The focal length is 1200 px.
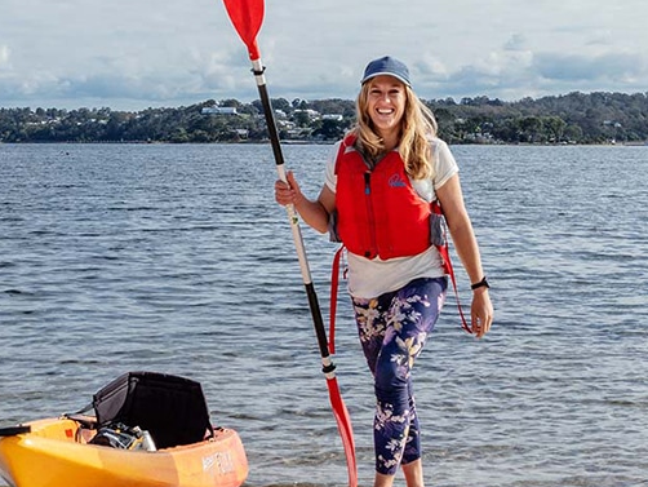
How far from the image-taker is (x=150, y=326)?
44.8 feet

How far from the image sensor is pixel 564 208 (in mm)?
38828

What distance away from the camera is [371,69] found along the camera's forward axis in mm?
5128

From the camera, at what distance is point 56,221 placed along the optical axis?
107 feet

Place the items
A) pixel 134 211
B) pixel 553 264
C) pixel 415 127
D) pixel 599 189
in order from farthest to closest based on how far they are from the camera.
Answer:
1. pixel 599 189
2. pixel 134 211
3. pixel 553 264
4. pixel 415 127

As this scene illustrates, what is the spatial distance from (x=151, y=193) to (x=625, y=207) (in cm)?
2022

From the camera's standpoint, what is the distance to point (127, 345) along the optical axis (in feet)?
40.5

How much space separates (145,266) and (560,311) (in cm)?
833

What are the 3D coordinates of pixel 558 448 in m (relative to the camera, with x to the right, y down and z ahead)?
(1.60, 1.40, 8.21)

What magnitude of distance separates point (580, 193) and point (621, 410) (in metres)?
41.9

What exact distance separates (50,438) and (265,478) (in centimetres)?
205

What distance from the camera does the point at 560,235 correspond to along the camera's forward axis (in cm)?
2752

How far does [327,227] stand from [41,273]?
562 inches

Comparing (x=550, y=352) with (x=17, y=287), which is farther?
(x=17, y=287)

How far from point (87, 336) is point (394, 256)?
327 inches

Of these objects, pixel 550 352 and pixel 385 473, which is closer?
pixel 385 473

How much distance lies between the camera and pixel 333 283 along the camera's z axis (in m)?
5.60

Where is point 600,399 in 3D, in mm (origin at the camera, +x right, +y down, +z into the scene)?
(2241, 1263, 9729)

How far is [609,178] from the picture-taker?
67.3 meters

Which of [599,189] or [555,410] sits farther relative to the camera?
[599,189]

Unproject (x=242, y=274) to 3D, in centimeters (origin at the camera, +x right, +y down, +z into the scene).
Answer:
(-132, 50, 1928)

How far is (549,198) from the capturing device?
4557 cm

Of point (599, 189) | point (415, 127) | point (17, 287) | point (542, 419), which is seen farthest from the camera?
point (599, 189)
